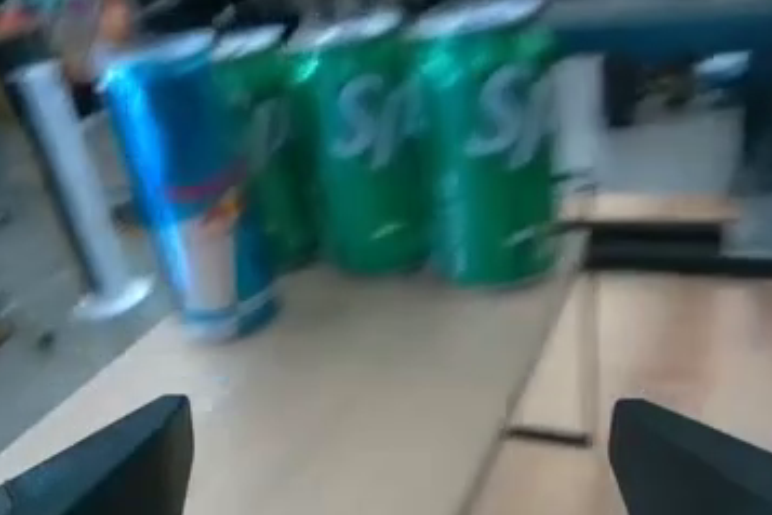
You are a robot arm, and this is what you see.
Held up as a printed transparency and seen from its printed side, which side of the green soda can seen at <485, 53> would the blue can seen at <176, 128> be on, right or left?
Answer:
left
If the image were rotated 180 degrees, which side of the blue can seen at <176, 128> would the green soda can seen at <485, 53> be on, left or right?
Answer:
left
